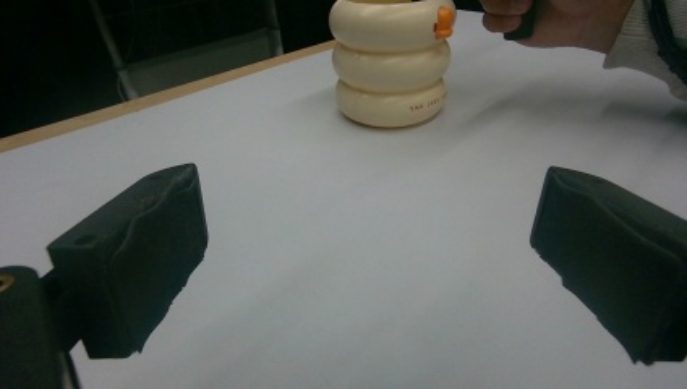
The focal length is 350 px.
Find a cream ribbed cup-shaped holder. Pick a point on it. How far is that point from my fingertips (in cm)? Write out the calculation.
Where the fingertips would meet: pixel (375, 200), depth ~ 11.2 cm
Cream ribbed cup-shaped holder: pixel (392, 51), depth ~ 27.4 cm
Ahead = object depth - fingertip depth = 27.4 - 11.2 = 16.2 cm
Right of the fingertips ~ 2.8 cm
Down from the fingertips ~ -11.4 cm
Distance = sqrt(ahead**2 + right**2 + down**2) = sqrt(16.2**2 + 2.8**2 + (-11.4)**2) = 20.0 cm
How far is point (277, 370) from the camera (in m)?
0.15
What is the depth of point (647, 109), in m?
0.33
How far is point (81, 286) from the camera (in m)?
0.06
